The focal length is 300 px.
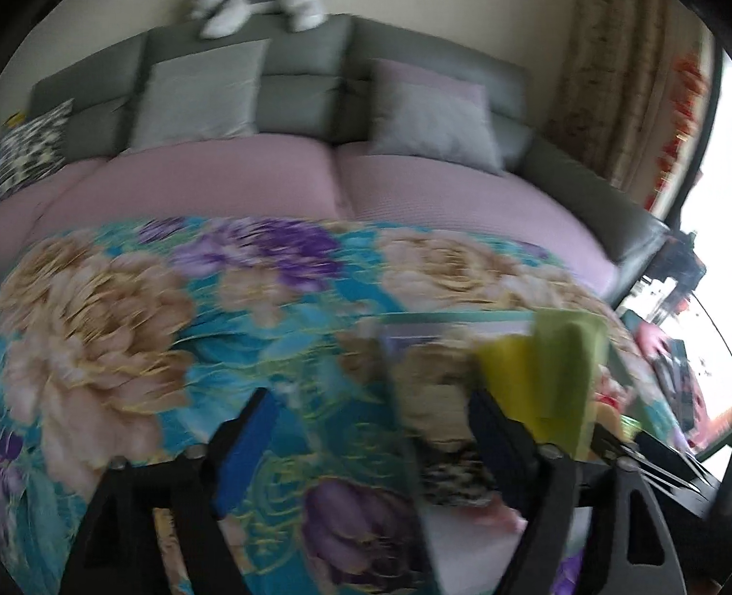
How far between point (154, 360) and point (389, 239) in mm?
313

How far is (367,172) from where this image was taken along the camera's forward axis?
62.0cm

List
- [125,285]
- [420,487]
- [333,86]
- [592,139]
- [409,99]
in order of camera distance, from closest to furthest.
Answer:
[420,487] < [125,285] < [409,99] < [333,86] < [592,139]

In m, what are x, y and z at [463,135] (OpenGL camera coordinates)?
(0.276, 0.470, -0.729)

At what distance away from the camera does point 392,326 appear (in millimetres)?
251

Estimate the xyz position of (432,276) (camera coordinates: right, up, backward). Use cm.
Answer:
(7.9, 2.6, -34.9)

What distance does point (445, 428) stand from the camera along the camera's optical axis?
162mm

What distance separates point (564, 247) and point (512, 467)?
68.0cm

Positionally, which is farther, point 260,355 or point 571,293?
point 571,293

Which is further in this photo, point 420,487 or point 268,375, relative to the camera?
point 268,375

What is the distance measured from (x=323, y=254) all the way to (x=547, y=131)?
166.6cm

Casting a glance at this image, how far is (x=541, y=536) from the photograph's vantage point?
38 mm

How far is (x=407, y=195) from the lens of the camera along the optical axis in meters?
0.543

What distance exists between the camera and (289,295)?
0.286 m

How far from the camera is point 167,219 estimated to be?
1.176ft

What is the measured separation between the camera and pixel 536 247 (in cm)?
48.6

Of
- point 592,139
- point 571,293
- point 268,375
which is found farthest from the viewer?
point 592,139

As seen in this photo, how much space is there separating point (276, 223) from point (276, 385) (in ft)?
0.803

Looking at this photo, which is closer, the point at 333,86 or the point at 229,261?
the point at 229,261

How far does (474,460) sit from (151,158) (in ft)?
2.672

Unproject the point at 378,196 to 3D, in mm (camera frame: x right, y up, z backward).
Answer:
(22, 190, -532)

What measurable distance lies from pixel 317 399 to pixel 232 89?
0.855 metres

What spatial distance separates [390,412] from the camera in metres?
0.216
